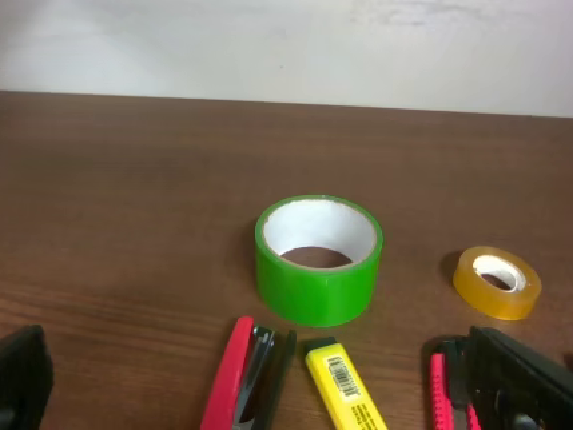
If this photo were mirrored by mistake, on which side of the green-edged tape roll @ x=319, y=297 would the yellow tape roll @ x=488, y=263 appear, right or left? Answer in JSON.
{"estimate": "left"}
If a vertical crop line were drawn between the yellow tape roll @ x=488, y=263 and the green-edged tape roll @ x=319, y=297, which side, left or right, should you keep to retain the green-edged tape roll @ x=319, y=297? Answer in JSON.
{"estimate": "left"}
